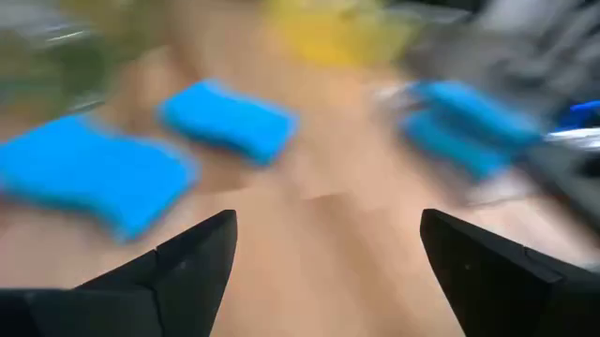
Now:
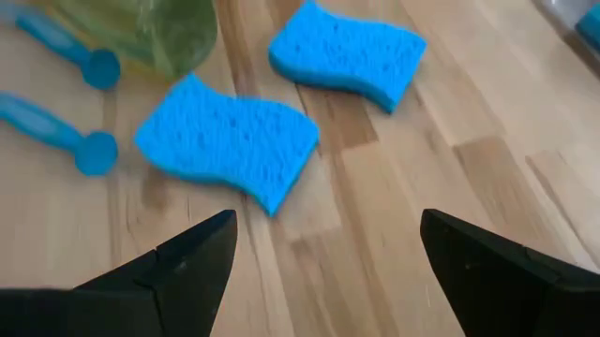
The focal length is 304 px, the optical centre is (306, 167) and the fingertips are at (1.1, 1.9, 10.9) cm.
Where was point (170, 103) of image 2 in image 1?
[42, 134]
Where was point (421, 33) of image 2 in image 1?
[298, 114]
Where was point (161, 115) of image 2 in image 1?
[27, 142]
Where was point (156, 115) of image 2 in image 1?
[20, 141]
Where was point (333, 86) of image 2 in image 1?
[215, 139]
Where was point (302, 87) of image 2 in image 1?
[186, 140]
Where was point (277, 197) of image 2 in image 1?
[137, 225]
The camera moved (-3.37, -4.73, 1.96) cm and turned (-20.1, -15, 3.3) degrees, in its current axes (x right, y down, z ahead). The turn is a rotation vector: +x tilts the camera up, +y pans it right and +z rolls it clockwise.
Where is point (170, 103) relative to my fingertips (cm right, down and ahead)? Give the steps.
Same point in image 1: (42, 134)
Lens distortion: small
With the camera's turn undone = (42, 134) rotated by (20.1, 15, -3.3) degrees = (138, 45)
Disparity in y = 45 - 103 = -58 px
Pixels from centre = 45 - 167 = -122 px
Depth = (focal length * move down - pixels from centre * move ahead) / disparity = (304 * (-4.73) - (-122) * 1.96) / (-58) = (-1437.92 - (-239.12)) / (-58) = -1198.8 / (-58) = 20.7 cm
Right of the camera = (x - centre x) * depth / focal length = (170 - 306) * 20.7 / 304 = -9.3 cm
Down from the camera = (y - centre y) * depth / focal length = (103 - 167) * 20.7 / 304 = -4.4 cm
Offset = (right, down, depth) - fingertips = (-9.3, -4.4, 20.7) - (1.1, 1.9, 10.9) = (-10.4, -6.3, 9.8) cm
If I closed now, would that point be between the fingertips? no
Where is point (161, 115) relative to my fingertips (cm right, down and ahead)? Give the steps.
Same point in image 1: (27, 142)
Lens distortion: small
With the camera's turn undone = (27, 142) rotated by (20.1, 15, -3.3) degrees = (130, 55)
Disparity in y = 55 - 115 = -60 px
Pixels from centre = 55 - 167 = -112 px
Depth = (focal length * move down - pixels from centre * move ahead) / disparity = (304 * (-4.73) - (-112) * 1.96) / (-60) = (-1437.92 - (-219.52)) / (-60) = -1218.4 / (-60) = 20.3 cm
Right of the camera = (x - centre x) * depth / focal length = (161 - 306) * 20.3 / 304 = -9.7 cm
Down from the camera = (y - centre y) * depth / focal length = (115 - 167) * 20.3 / 304 = -3.5 cm
Offset = (right, down, depth) - fingertips = (-9.7, -3.5, 20.3) - (1.1, 1.9, 10.9) = (-10.8, -5.4, 9.4) cm
If I closed now, would that point be between the fingertips? no
